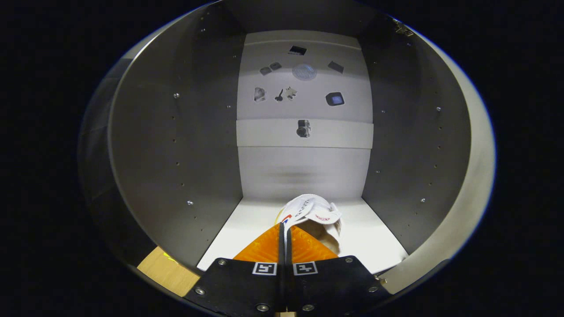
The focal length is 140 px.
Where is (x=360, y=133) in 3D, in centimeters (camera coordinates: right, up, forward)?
(18.2, 8.6, 31.4)

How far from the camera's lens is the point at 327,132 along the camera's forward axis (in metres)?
0.32

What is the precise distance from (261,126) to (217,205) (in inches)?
8.67

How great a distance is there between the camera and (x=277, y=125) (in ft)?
1.06

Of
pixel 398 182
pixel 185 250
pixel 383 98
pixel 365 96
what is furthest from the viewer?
pixel 365 96

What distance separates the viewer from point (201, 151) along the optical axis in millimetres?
198

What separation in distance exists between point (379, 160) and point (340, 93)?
207 millimetres

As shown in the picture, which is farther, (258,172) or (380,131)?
(258,172)

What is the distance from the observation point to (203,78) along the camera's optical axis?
0.16 metres

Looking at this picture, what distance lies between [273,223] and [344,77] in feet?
1.42

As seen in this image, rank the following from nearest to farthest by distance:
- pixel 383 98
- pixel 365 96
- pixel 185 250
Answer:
pixel 185 250 < pixel 383 98 < pixel 365 96

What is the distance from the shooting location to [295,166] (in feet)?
1.14

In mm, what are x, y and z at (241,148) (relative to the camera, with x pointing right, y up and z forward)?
(-110, 46, 342)

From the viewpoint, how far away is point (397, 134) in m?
0.21

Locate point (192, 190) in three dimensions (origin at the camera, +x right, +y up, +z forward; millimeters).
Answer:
(-135, -44, 172)

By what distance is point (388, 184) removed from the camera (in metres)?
0.25

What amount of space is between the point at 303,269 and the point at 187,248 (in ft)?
0.58

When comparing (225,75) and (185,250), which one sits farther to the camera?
(225,75)

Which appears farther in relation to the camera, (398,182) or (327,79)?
(327,79)

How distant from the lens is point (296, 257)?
82mm

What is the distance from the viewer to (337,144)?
0.33 m

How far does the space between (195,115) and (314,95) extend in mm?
261

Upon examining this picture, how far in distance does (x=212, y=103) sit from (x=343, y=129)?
0.941 ft
